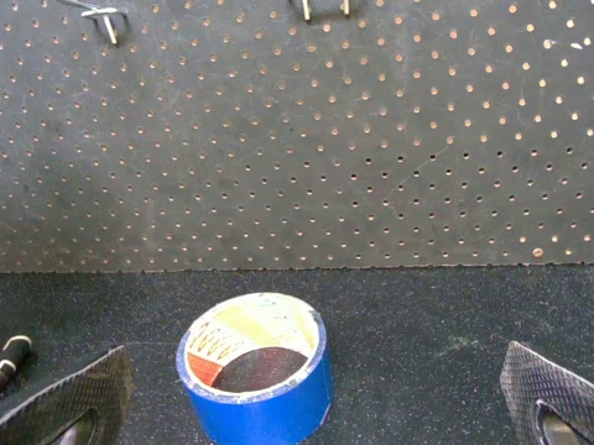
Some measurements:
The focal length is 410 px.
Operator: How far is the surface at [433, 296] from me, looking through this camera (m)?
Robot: 0.33 meters from the camera.
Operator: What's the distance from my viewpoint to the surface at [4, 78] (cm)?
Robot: Its depth is about 36 centimeters.
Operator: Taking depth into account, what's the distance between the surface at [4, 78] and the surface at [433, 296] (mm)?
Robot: About 406 millimeters apart.
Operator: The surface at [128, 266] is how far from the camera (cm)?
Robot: Approximately 42 centimeters.
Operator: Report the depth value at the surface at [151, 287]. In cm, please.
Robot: Somewhere near 40 centimeters.
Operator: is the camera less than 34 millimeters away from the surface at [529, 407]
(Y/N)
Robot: N.
